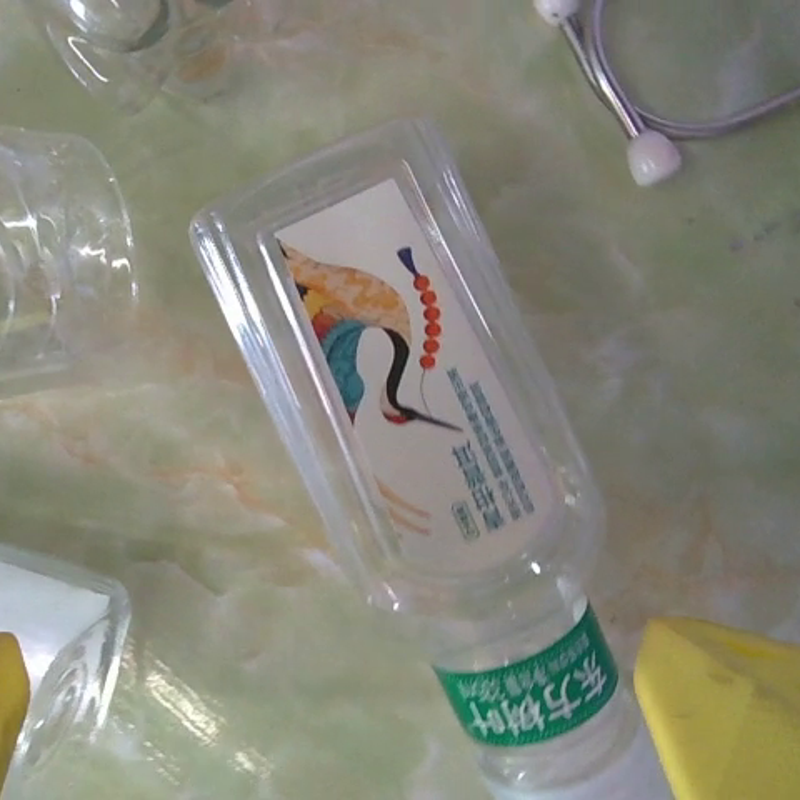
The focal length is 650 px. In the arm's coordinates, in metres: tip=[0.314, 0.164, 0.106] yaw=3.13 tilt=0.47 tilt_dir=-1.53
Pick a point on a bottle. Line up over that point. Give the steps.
Bottle: at (352, 267)
Going straight down, the gripper lands at: (337, 540)
Gap right in the image ≈ 0.005 m
Gap up in the image ≈ 0.064 m
Image right, in the arm's axes = (cos(yaw), sin(yaw)) = (cos(3.13), sin(3.13)) = (-1.000, 0.012)
Image up, in the arm's axes = (-sin(yaw), cos(yaw)) = (-0.012, -1.000)
Move = gap right × image right + gap up × image up = 0.005 × (-1.000, 0.012) + 0.064 × (-0.012, -1.000) = (-0.006, -0.064) m
New position = tip + move = (0.314, 0.164) + (-0.006, -0.064) = (0.308, 0.100) m
Length of the move = √((-0.006)² + (-0.064)²) = 0.064 m
Lined up to begin with (within 0.02 m)? 0.064 ≥ 0.02, so no
